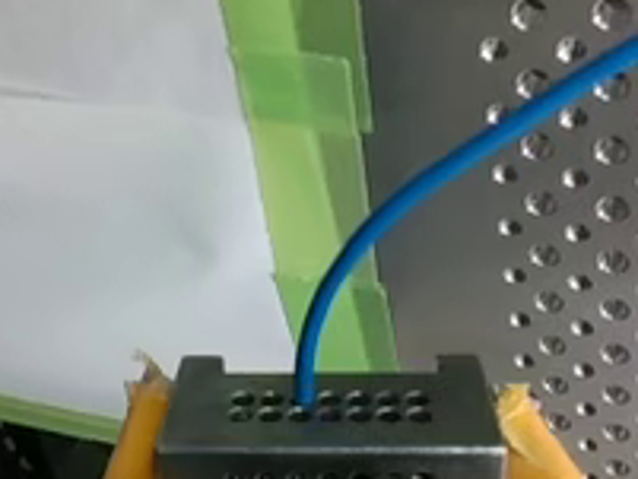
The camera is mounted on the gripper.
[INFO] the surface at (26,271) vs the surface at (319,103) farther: the surface at (26,271)
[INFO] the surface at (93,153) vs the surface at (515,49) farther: the surface at (93,153)
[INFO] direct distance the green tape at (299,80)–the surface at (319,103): 0.9 centimetres
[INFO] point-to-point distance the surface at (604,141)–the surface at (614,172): 1.0 centimetres
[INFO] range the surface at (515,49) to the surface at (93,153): 17.1 centimetres
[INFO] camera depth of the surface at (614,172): 26.6 centimetres
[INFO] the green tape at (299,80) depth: 28.8 centimetres
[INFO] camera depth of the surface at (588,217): 27.9 centimetres
